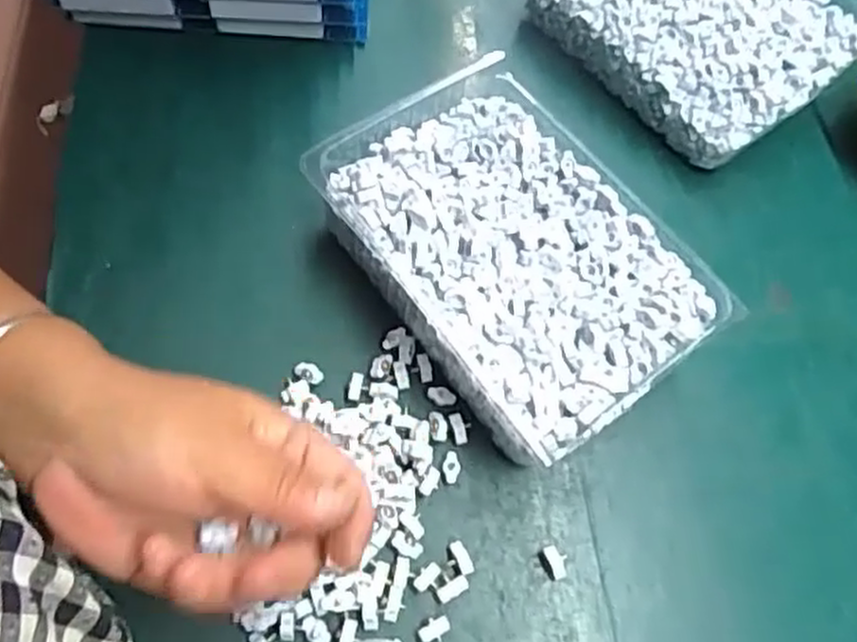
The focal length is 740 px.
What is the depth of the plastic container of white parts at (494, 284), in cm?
37.5
